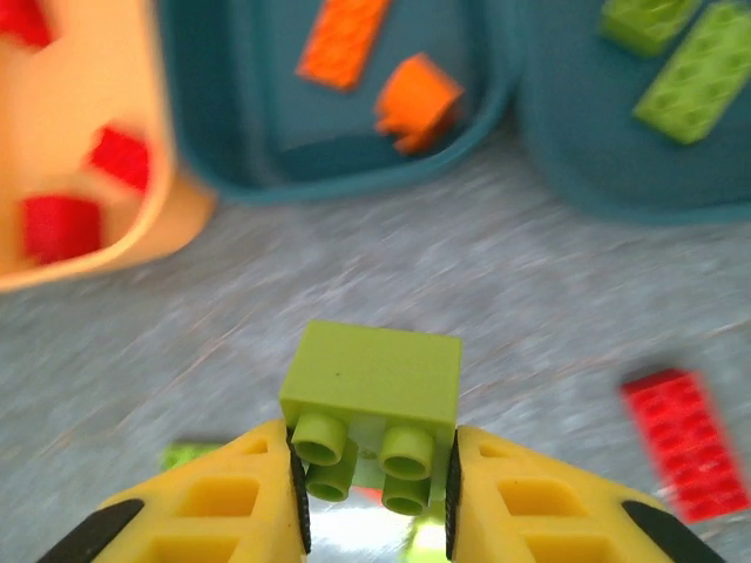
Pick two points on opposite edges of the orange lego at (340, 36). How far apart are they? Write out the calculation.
True size: about 3.5 cm
Opposite edges: (315, 26), (369, 48)
Size in the image = sqrt((369 - 315)^2 + (48 - 26)^2) = 58 px
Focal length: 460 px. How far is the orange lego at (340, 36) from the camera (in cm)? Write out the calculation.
Depth = focal length * true size / size in the image = 460 * 3.5 / 58 = 27.8 cm
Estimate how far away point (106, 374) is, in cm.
29.9
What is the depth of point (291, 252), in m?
0.28
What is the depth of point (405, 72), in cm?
23.1
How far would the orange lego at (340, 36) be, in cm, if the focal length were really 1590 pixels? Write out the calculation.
Depth = focal length * true size / size in the image = 1590 * 3.5 / 58 = 95.9 cm
